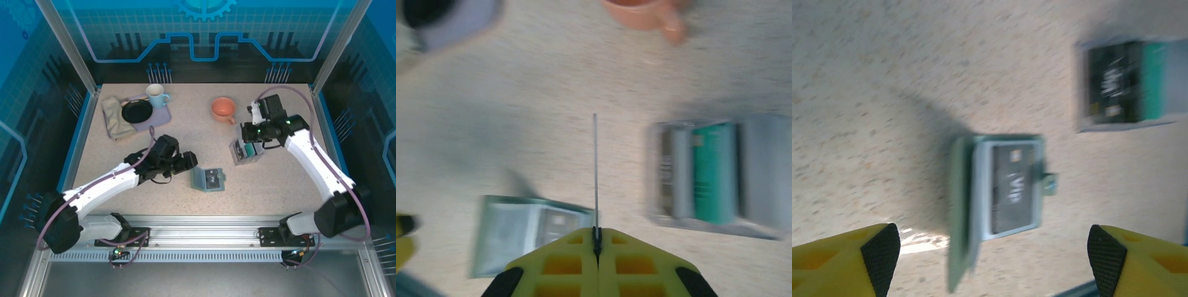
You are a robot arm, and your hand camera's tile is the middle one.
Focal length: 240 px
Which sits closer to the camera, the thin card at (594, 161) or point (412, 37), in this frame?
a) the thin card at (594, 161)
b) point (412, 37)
a
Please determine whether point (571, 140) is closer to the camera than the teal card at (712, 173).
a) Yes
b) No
b
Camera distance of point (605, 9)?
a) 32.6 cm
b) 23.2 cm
a
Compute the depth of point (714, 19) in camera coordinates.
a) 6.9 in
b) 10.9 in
b
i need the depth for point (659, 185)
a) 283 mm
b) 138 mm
a
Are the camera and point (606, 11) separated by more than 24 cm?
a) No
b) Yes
b
